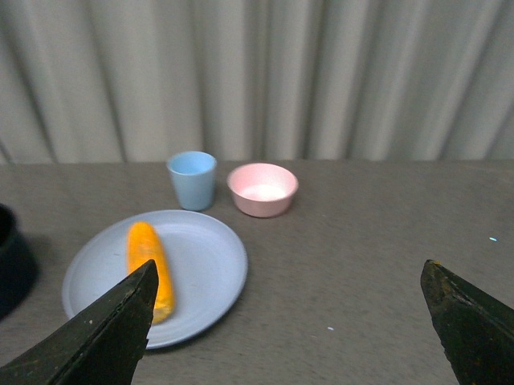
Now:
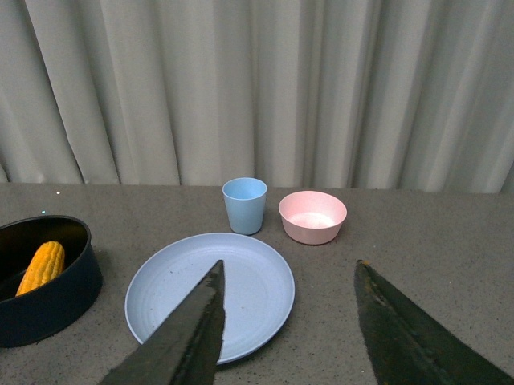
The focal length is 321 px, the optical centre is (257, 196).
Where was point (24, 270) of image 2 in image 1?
out of view
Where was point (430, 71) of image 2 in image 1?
[375, 40]
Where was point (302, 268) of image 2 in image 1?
[254, 241]
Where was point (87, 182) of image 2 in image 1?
[15, 162]
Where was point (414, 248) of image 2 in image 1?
[361, 215]
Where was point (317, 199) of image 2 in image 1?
[268, 171]
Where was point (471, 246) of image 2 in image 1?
[412, 211]
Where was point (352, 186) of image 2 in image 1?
[303, 156]
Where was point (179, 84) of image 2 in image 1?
[114, 50]
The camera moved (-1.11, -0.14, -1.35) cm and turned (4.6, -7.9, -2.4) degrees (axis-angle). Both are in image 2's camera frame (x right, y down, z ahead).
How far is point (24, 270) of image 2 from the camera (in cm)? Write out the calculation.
Match in image 1: out of view, so can't triangulate
Depth ≈ 49.0 cm
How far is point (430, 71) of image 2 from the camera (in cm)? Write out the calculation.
Match in image 1: (375, 40)
Lens distortion: small
Without the rotation = (375, 40) rotated by (-4.6, 7.9, 2.4) degrees = (429, 68)
Parallax in y = 68 - 71 = -3 px, too small to triangulate
Depth ≈ 63.0 cm
